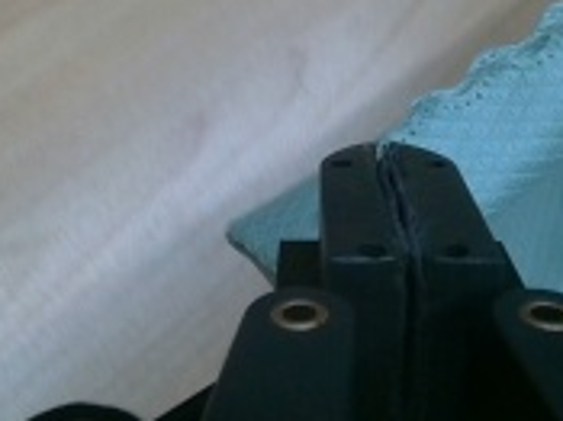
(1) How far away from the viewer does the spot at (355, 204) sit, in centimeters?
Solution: 8.9 centimeters.
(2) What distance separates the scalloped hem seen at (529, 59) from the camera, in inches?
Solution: 4.4 inches.
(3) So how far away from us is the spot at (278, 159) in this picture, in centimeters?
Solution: 17.3 centimeters.
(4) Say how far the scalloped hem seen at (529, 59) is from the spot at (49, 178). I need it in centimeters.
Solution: 10.9 centimeters.
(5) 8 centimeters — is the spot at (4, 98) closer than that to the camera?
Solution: No.
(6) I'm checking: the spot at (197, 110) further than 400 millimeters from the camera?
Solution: No.
